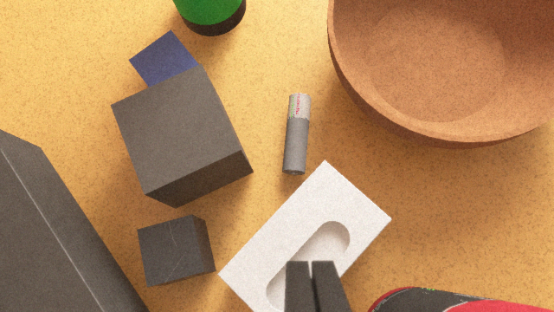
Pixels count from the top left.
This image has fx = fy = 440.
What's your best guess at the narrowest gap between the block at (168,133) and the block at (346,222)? 34 millimeters
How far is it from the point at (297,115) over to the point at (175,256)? 110 millimeters
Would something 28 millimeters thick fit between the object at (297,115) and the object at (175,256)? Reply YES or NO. YES
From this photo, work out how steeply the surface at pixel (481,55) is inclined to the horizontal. 0°
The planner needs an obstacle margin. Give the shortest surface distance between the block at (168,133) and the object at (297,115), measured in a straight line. 18 millimeters
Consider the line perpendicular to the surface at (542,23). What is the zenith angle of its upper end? 58°
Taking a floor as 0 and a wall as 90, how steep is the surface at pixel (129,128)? 0°
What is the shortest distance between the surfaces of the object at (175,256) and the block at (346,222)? 10 millimeters
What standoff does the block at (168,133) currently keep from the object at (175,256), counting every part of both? 12 millimeters
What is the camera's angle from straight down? 15°
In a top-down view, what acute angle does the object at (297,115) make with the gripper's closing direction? 84°
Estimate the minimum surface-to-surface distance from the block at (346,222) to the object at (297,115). 9 millimeters
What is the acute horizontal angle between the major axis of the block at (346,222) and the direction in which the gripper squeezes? 46°
